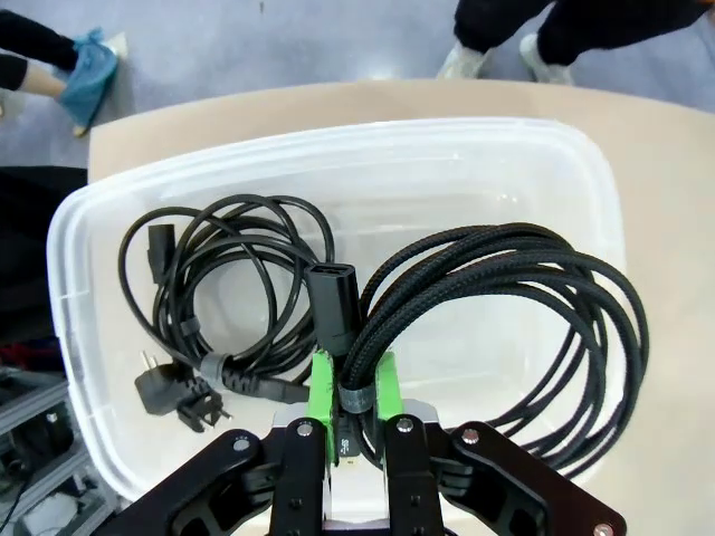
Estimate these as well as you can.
Question: From the camera's point of view, which is nearer: the spot at pixel <635, 73> or the spot at pixel <238, 388>? Answer in a sentence.
Answer: Out of the spot at pixel <635, 73> and the spot at pixel <238, 388>, closest to the camera is the spot at pixel <238, 388>.

Question: Depth reading at the spot at pixel <28, 99>? Answer in a sentence.
Answer: The distance between the lens and the spot at pixel <28, 99> is 124.6 cm.

Question: Which of the spot at pixel <164, 321> and the spot at pixel <324, 381> is at the front, depth-wise? Answer in a sentence.
Answer: Between the spot at pixel <164, 321> and the spot at pixel <324, 381>, the one more in the foreground is the spot at pixel <324, 381>.

Question: How far is the spot at pixel <619, 120> from me, looking through this camera? Answer in a sentence.
Answer: The estimated depth of the spot at pixel <619, 120> from the camera is 27.5 cm.

Question: Depth to the spot at pixel <617, 128>, please. Answer in a sentence.
Answer: Measured from the camera, the spot at pixel <617, 128> is 27.6 cm away.

